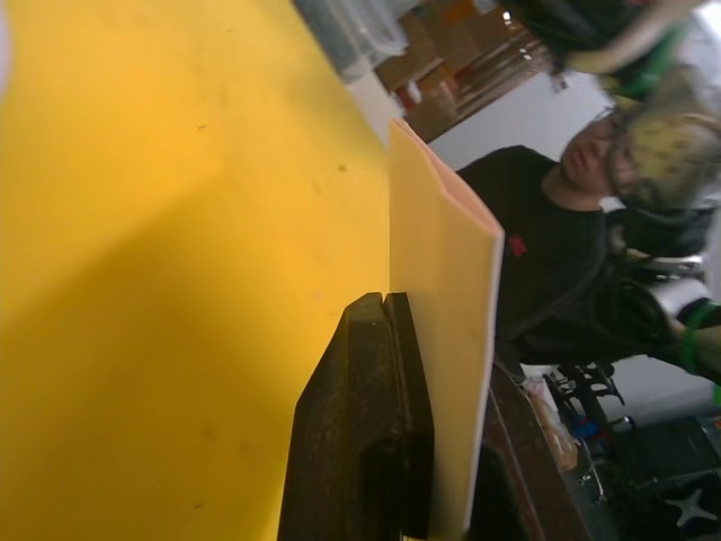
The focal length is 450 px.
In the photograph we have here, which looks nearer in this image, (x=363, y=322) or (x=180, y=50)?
(x=363, y=322)

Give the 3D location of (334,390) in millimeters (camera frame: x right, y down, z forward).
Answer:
(-4, 17, 63)

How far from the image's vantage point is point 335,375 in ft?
0.213

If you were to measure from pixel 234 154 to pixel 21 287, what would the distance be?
108 millimetres

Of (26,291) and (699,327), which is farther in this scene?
(699,327)

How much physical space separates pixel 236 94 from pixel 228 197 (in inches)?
2.80

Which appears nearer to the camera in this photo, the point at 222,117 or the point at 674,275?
the point at 222,117

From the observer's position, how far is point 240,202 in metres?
0.173

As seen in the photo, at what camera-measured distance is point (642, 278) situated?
17.76 inches

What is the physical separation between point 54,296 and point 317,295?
101 millimetres

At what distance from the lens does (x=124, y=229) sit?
120mm

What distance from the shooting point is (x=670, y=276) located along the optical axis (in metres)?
0.417

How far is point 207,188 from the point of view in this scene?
0.525 ft

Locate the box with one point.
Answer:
(446, 339)

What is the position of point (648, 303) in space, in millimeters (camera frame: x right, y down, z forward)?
(274, 31, 426)

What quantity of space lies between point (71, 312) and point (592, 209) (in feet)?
2.656

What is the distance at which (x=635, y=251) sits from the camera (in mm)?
463

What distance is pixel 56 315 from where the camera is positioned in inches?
3.74
